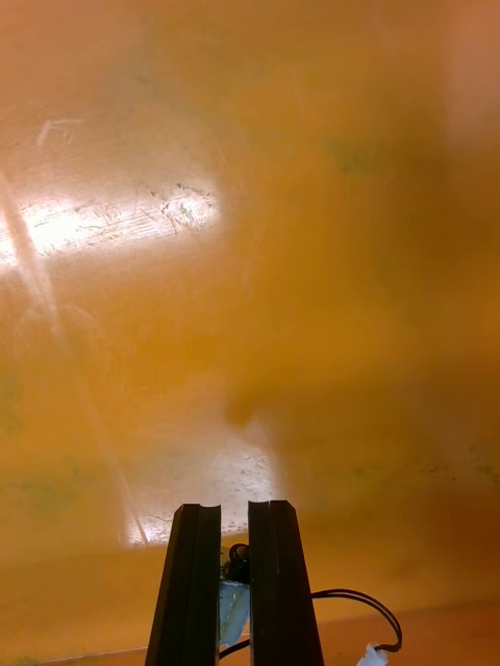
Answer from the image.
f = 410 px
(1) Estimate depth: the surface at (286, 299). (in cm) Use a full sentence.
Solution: From the viewpoint of this photo, the surface at (286, 299) is 12 centimeters away.
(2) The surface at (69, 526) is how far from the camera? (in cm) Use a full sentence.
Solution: The camera is separated from the surface at (69, 526) by 15 centimeters.
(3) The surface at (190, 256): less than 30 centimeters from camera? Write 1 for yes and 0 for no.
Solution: 1
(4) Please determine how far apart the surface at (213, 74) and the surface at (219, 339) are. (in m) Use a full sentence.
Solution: The Euclidean distance from the surface at (213, 74) to the surface at (219, 339) measures 0.07 meters.
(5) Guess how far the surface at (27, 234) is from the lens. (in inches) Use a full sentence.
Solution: The depth of the surface at (27, 234) is 5 inches.
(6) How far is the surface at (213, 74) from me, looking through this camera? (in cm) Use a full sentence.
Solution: Measured from the camera, the surface at (213, 74) is 11 centimeters away.
